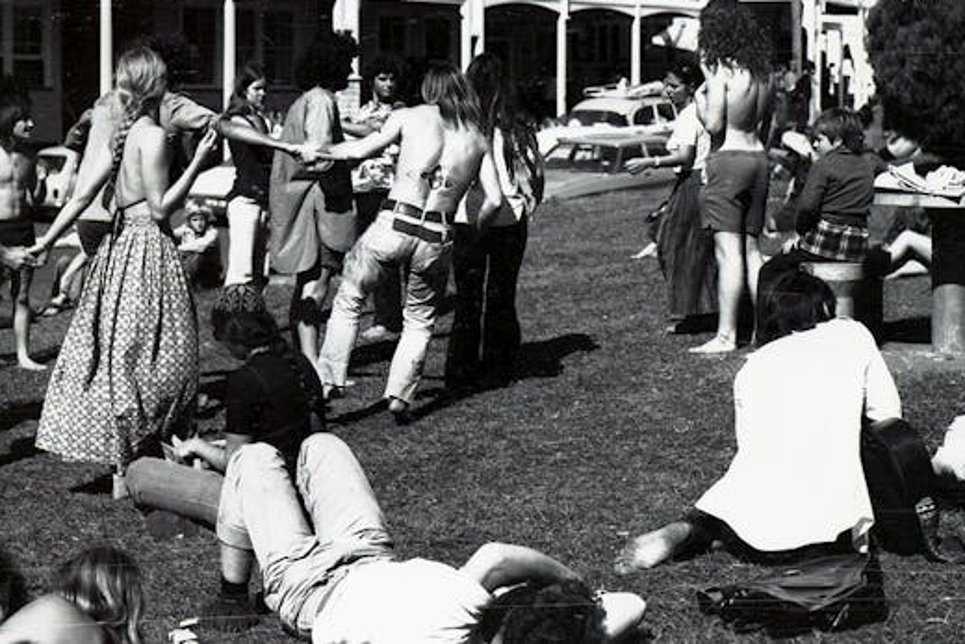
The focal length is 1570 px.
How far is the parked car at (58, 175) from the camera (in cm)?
833.6
